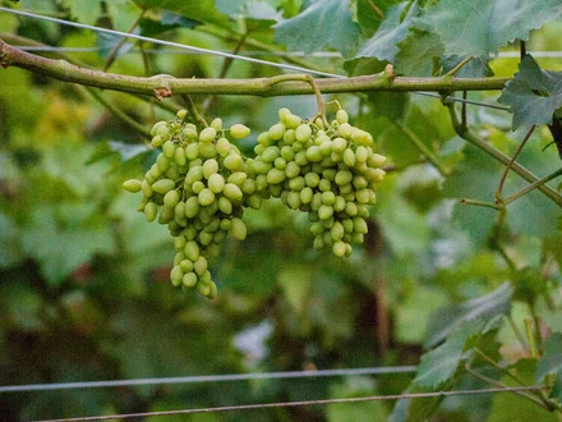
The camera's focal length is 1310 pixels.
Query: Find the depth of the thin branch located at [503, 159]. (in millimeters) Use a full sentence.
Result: The camera is separated from the thin branch located at [503, 159] by 1422 millimeters.
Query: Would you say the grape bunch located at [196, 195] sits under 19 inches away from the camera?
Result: No
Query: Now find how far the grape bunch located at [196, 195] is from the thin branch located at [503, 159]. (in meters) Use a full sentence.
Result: The segment joining the thin branch located at [503, 159] and the grape bunch located at [196, 195] has a length of 0.375 meters.
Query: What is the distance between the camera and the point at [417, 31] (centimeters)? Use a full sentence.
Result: The distance from the camera to the point at [417, 31] is 135.7 centimeters.
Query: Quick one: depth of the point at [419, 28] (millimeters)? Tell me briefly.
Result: The depth of the point at [419, 28] is 1351 millimeters.
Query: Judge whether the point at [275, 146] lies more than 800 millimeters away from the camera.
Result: Yes
